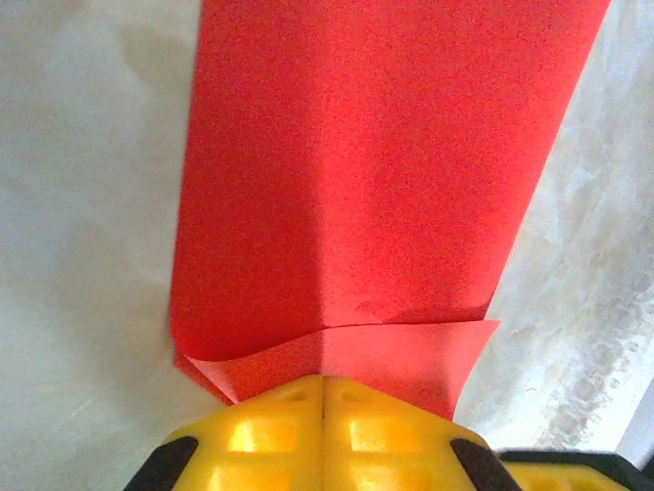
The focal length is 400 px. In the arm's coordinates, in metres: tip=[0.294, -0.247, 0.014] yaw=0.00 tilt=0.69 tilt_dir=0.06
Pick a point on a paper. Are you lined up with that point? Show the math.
Paper: at (358, 153)
Spot straight below the gripper: (321, 393)
Gap right in the picture ≈ 0.008 m
Gap up in the picture ≈ 0.055 m
Picture right, in the arm's axes = (cos(yaw), sin(yaw)) = (cos(0.00), sin(0.00)) = (1.000, 0.000)
Picture up, in the arm's axes = (-sin(yaw), cos(yaw)) = (0.000, 1.000)
Move = gap right · picture right + gap up · picture up = 0.008 · (1.000, 0.000) + 0.055 · (0.000, 1.000) = (0.008, 0.055) m
Goal = tip + move = (0.294, -0.247) + (0.008, 0.055) = (0.302, -0.192) m
Distance to move = √(0.008² + 0.055²) = 0.056 m
Lined up (within 0.02 m)? 0.056 ≥ 0.02, so no
